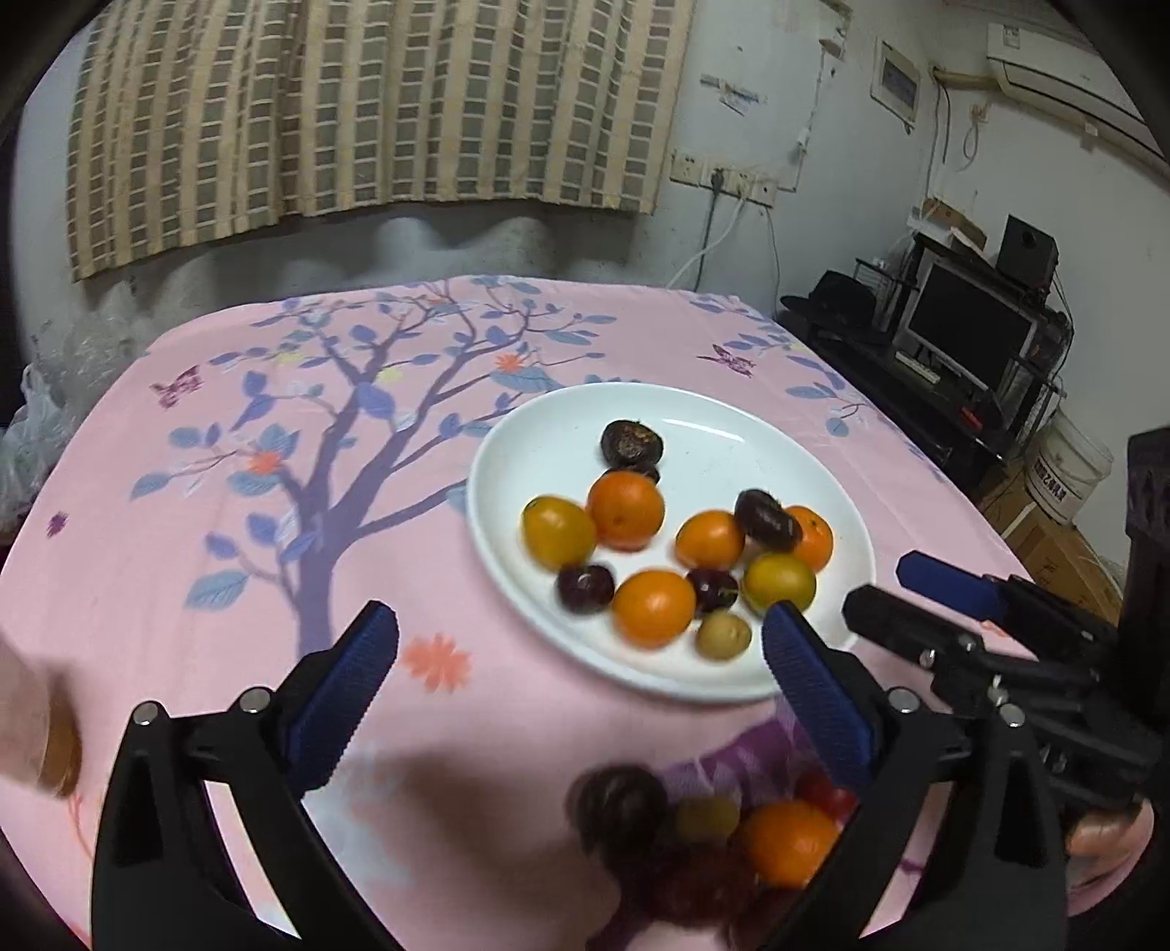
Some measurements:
which farther the dark round fruit at [583, 586] or the dark purple fruit at [627, 444]: the dark purple fruit
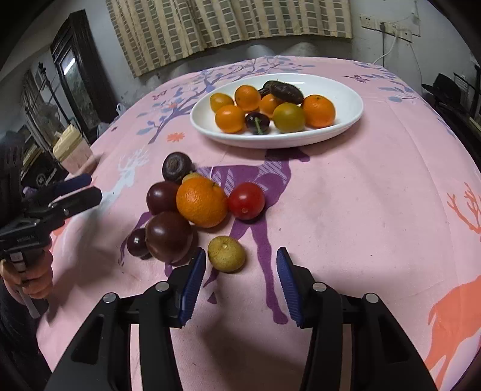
which farther the orange at [319, 110] or the red tomato: the orange
